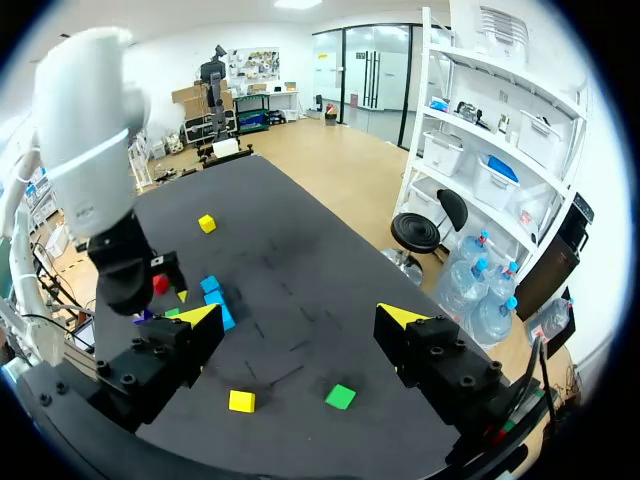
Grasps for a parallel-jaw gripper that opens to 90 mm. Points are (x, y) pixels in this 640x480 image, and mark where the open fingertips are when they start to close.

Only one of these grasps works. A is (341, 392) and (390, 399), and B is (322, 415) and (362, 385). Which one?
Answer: B

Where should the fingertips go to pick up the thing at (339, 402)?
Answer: [[323, 389], [355, 404]]

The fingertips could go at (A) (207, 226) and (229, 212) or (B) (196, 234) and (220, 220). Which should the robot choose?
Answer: B

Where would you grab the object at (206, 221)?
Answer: [[197, 233], [218, 220]]

